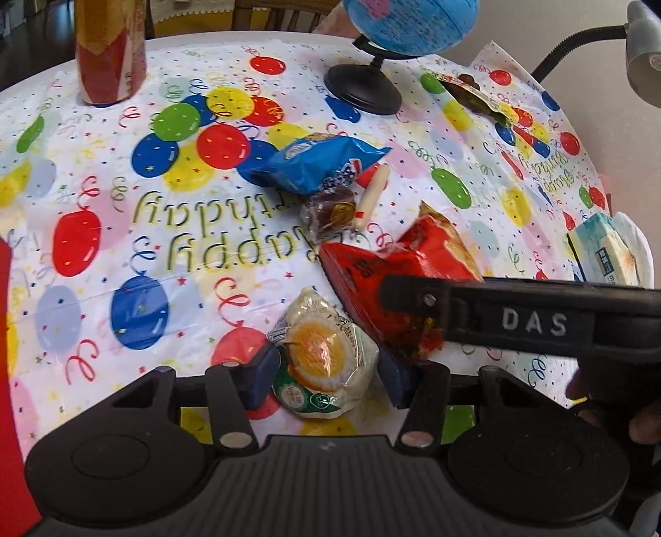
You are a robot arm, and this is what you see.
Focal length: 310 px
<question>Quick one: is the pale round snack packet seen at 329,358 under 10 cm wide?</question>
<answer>yes</answer>
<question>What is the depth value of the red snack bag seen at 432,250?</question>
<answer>about 15.9 cm</answer>
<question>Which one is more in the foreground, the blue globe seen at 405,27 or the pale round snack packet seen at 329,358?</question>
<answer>the pale round snack packet</answer>
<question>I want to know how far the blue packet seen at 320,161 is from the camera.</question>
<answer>about 18.7 cm</answer>
